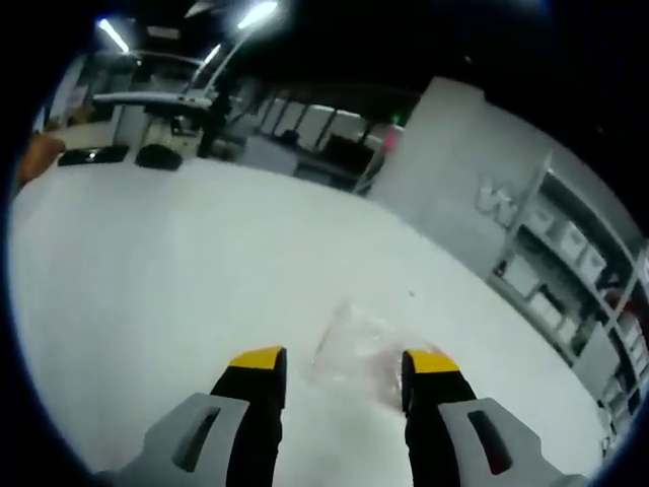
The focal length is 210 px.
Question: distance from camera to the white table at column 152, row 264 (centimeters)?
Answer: The depth of the white table at column 152, row 264 is 12.4 cm.

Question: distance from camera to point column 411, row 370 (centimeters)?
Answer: The depth of point column 411, row 370 is 8.1 cm.

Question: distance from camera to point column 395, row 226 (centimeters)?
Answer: The depth of point column 395, row 226 is 69.0 cm.

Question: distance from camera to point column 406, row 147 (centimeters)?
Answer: The depth of point column 406, row 147 is 245.1 cm.

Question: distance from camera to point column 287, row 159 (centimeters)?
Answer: The depth of point column 287, row 159 is 195.6 cm.

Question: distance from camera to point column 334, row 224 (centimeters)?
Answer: The depth of point column 334, row 224 is 40.6 cm.

